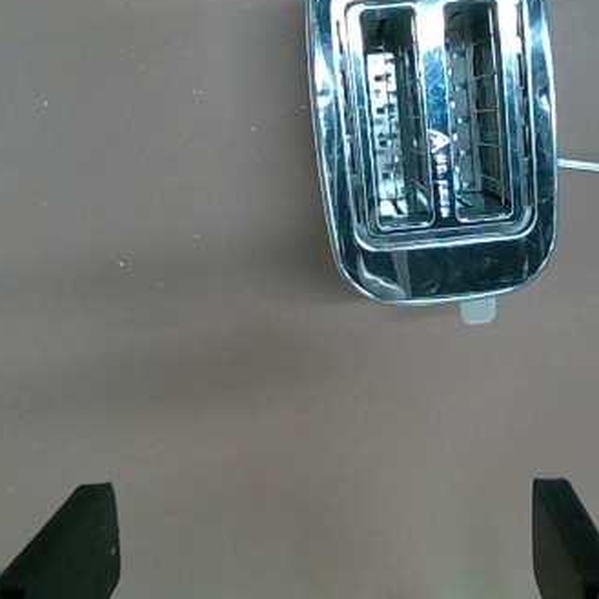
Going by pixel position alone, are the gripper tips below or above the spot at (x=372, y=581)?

above

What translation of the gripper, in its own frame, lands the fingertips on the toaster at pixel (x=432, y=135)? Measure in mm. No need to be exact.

52 mm right / 91 mm up / 297 mm forward

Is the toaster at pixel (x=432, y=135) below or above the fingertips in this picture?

above

